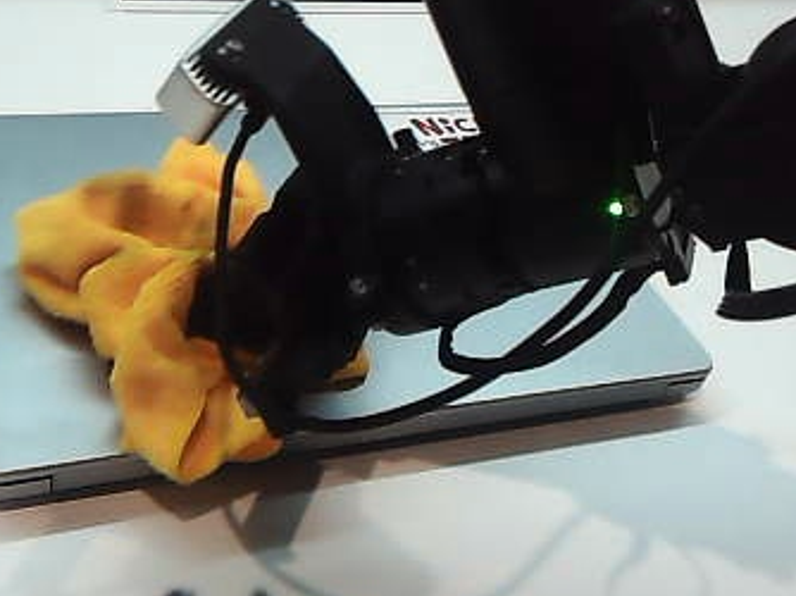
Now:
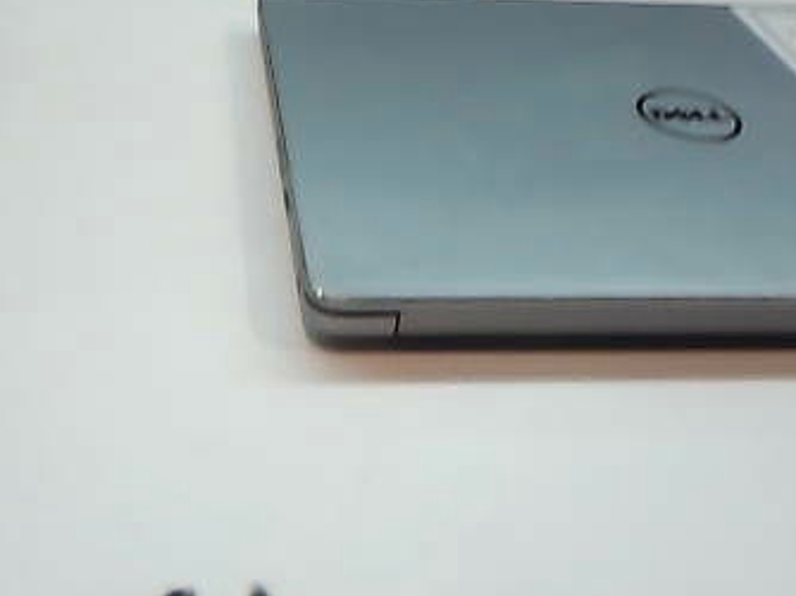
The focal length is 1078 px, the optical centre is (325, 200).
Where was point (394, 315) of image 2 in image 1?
[47, 479]
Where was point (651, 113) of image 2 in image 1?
hidden
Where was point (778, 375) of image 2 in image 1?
[359, 477]
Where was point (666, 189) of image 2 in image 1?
hidden
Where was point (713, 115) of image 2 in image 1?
hidden
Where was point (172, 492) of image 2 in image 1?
out of view
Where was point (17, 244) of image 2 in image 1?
out of view
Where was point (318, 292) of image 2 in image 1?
out of view
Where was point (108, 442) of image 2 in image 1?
out of view
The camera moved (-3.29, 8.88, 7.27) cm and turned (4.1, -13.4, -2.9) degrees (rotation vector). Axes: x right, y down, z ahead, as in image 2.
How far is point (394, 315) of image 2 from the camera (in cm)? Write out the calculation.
Match in image 1: (47, 479)
Lens distortion: small
Corrected for the turn = (47, 479) rotated by (-4.1, 13.4, 2.9) degrees = (287, 544)
Parallax in y = 544 - 315 = 229 px
Pixels from centre = 544 - 200 = 344 px
Depth = (focal length * move down - pixels from centre * move ahead) / parallax = (1078 * 8.88 - 344 * 7.27) / 229 = (9572.64 - 2500.88) / 229 = 7071.76 / 229 = 30.9 cm
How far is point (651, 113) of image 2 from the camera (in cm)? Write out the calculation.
Match in image 1: hidden, so can't triangulate
Estimated depth ~ 42.3 cm
